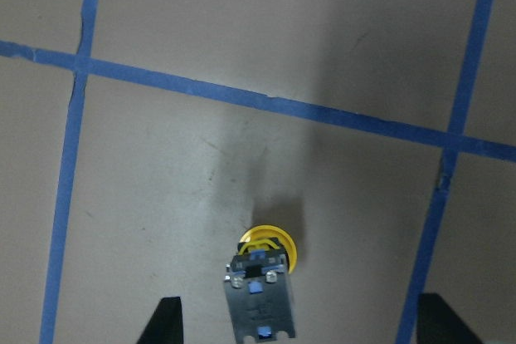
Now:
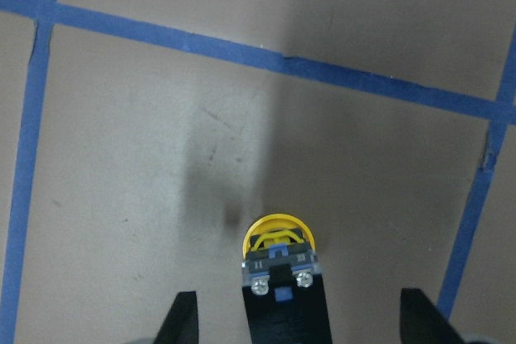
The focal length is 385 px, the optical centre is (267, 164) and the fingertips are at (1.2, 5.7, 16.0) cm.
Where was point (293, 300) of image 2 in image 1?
[263, 292]
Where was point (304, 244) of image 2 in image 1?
[279, 250]
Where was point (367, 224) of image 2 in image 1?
[342, 235]
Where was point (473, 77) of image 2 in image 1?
[427, 112]
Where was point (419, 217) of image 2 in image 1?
[385, 230]
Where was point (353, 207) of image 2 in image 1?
[329, 220]
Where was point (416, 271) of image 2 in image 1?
[384, 276]
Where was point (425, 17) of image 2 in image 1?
[384, 64]
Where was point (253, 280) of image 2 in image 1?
[234, 276]
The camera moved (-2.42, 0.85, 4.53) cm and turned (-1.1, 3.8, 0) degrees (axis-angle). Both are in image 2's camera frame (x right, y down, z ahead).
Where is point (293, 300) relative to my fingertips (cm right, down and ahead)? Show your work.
In image 1: (263, 292)
Lens distortion: small
Without the rotation = (263, 292) rotated by (1.1, -3.8, 0) degrees = (238, 284)
Disparity in x = 238 - 293 = -55 px
Pixels from centre = 238 - 267 = -29 px
Depth = (focal length * move right - pixels from centre * move ahead) / disparity = (385 * (-2.42) - (-29) * 4.53) / (-55) = (-931.7 - (-131.37)) / (-55) = -800.33 / (-55) = 14.6 cm
Right of the camera = (x - centre x) * depth / focal length = (293 - 267) * 14.6 / 385 = 1.0 cm
Down from the camera = (y - centre y) * depth / focal length = (300 - 164) * 14.6 / 385 = 5.2 cm
From the fingertips = (right, down, depth) - fingertips = (1.0, 5.2, 14.6) - (1.2, 5.7, 16.0) = (-0.2, -0.5, -1.4) cm
Between the fingers? yes
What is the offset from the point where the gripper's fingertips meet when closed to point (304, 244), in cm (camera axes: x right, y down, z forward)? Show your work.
In image 1: (279, 250)
Lens distortion: small
Without the rotation = (279, 250) rotated by (1.1, -3.8, 0) degrees = (253, 242)
Disparity in x = 253 - 304 = -51 px
Pixels from centre = 253 - 267 = -14 px
Depth = (focal length * move right - pixels from centre * move ahead) / disparity = (385 * (-2.42) - (-14) * 4.53) / (-51) = (-931.7 - (-63.42)) / (-51) = -868.28 / (-51) = 17.0 cm
Right of the camera = (x - centre x) * depth / focal length = (304 - 267) * 17.0 / 385 = 1.6 cm
Down from the camera = (y - centre y) * depth / focal length = (244 - 164) * 17.0 / 385 = 3.5 cm
From the fingertips = (right, down, depth) - fingertips = (1.6, 3.5, 17.0) - (1.2, 5.7, 16.0) = (0.4, -2.2, 1.0) cm
Between the fingers? no
